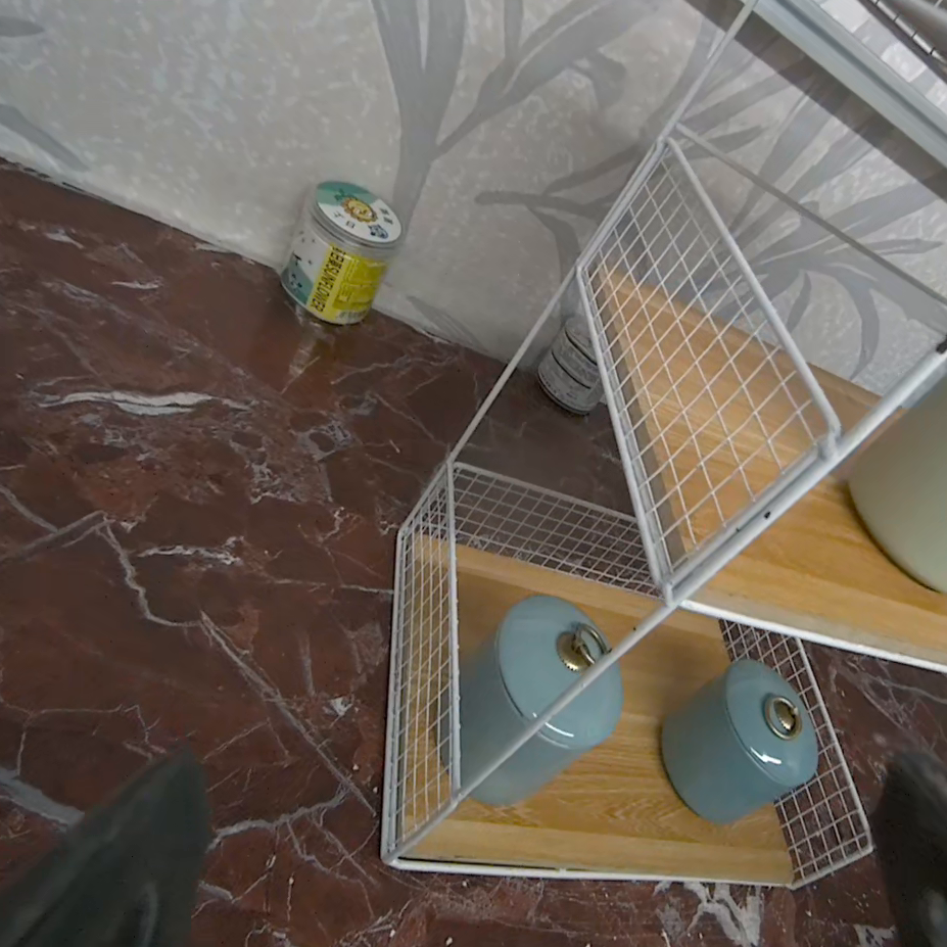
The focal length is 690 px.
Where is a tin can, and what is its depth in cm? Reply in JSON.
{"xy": [348, 229], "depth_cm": 55.9}
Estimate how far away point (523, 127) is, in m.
0.602
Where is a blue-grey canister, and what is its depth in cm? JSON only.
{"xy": [737, 744], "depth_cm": 42.4}
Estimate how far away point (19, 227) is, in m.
0.494
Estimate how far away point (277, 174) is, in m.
0.597
